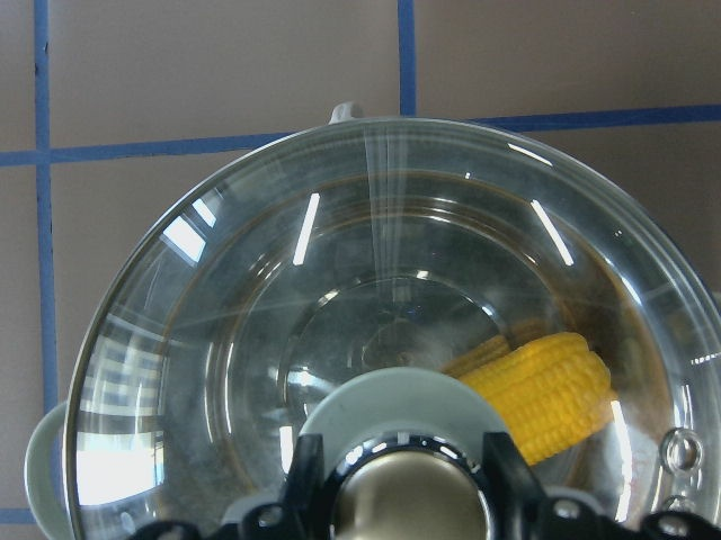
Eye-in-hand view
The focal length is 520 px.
From the lens, the spot at (681, 42) is about 12.2 inches away.
distance from the spot at (91, 212) to the spot at (681, 42) is roughly 15.1 inches
Seen from the camera, the spot at (417, 150) lies at a depth of 8.1 inches.
Looking at the spot at (145, 406) and the spot at (279, 278), what sits nearer the lens is the spot at (145, 406).
Between the spot at (91, 212) and the spot at (331, 354), the object deeper in the scene is the spot at (91, 212).
Relative to the camera, the spot at (282, 63) sits at a depth of 13.1 inches.
